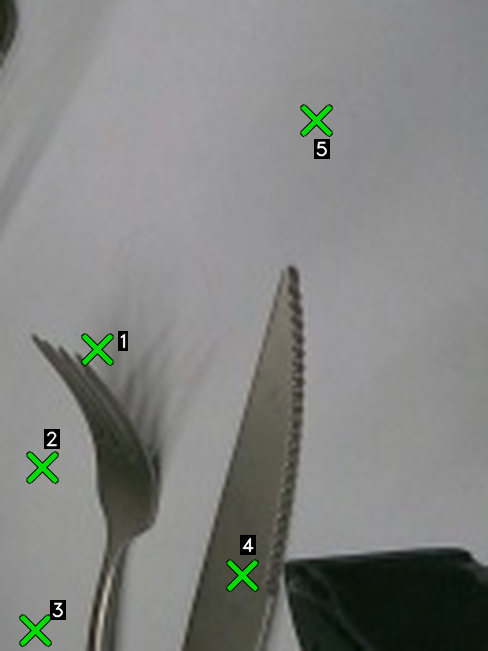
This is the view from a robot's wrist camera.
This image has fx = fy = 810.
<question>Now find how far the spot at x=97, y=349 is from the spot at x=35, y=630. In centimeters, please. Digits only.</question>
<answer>10.0</answer>
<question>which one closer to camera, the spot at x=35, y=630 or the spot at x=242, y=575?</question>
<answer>spot at x=242, y=575</answer>
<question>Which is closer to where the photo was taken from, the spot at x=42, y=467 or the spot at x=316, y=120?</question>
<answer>spot at x=316, y=120</answer>
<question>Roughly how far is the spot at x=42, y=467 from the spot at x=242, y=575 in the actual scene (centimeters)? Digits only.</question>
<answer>8.1</answer>
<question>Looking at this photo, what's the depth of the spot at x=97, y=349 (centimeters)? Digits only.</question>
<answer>21.5</answer>
